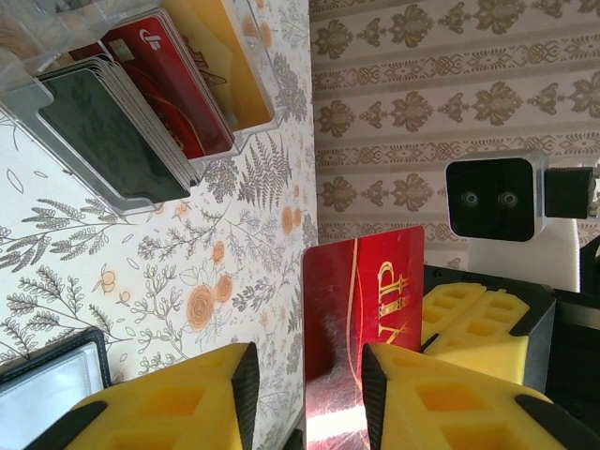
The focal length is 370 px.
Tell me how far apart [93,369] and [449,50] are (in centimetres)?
65.6

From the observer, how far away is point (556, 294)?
6.40 inches

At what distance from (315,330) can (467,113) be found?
0.621 metres

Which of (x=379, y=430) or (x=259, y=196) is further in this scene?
(x=259, y=196)

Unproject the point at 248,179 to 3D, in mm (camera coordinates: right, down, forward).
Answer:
(-62, -52, 416)

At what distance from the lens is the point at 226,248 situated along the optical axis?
37.2 centimetres

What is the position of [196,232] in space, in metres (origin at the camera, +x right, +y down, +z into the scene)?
(-0.095, 0.007, 0.326)

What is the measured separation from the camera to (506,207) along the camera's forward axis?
0.554 feet

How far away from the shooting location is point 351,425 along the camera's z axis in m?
0.102

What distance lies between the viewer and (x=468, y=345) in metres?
0.124

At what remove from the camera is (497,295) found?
0.511 ft

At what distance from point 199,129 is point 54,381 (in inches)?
6.33

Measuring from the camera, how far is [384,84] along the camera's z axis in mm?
647

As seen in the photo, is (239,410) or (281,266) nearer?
(239,410)

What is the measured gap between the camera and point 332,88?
68.0 centimetres

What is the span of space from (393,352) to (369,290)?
2.3 centimetres

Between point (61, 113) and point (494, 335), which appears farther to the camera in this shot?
point (61, 113)

